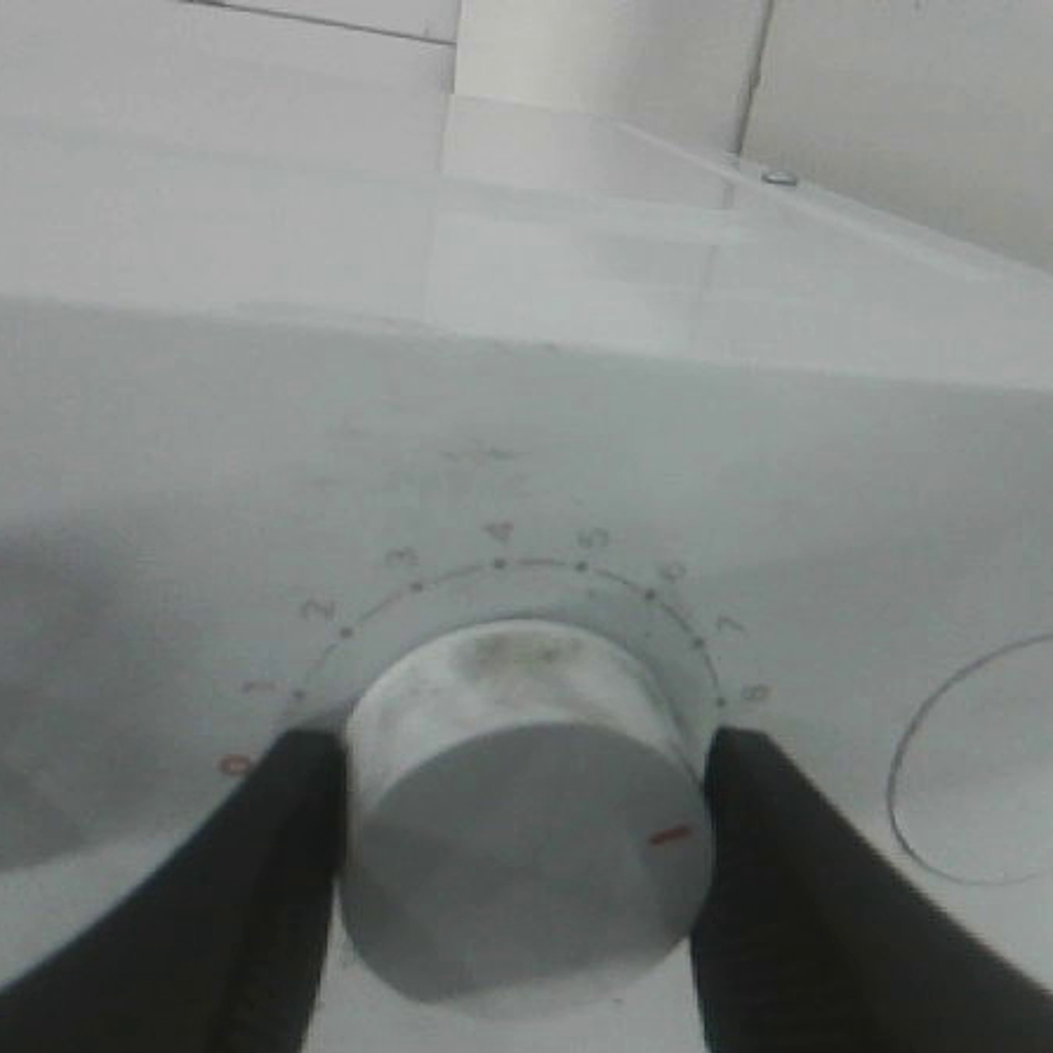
open gripper how much for the round white dial? (Unit: centimeters) Return JSON.
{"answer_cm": 3.3}
If you measured straight from the round white dial seen at [517, 837] to the round button seen at [1032, 757] with a ruler, what would you get? (Unit: centimeters) Return JSON.
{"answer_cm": 6.4}
quick check: the round white dial or the round button closer to cam? Return JSON.
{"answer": "round white dial"}
